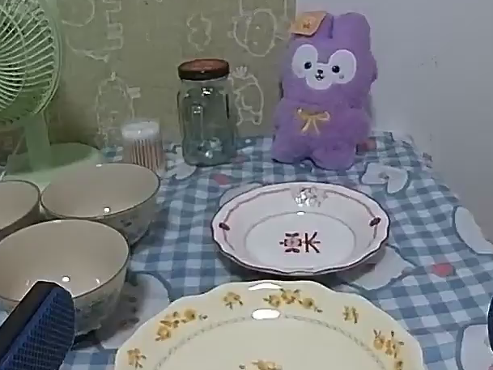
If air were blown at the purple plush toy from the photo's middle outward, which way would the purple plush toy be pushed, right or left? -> Right.
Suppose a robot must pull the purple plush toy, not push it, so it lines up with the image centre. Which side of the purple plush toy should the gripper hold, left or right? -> Left.
